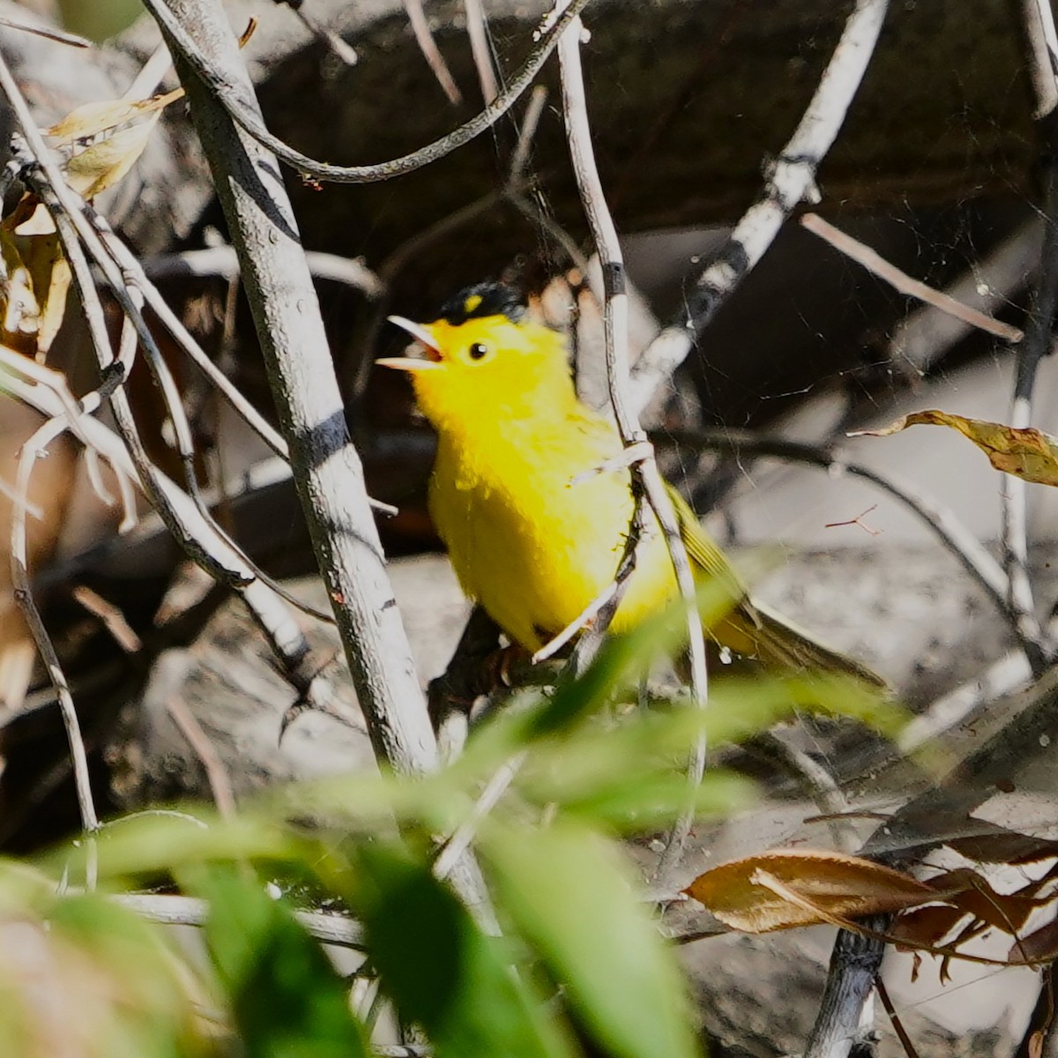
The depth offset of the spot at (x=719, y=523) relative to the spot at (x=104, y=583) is -0.054 meters.
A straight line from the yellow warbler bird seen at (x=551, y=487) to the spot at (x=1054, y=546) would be 0.088 meters long.
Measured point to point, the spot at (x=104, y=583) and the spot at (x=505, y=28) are 0.141 meters apart.
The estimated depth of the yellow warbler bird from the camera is 0.349 meters.
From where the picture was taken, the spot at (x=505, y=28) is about 0.336 meters away.
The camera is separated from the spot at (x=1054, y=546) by 0.317 meters.
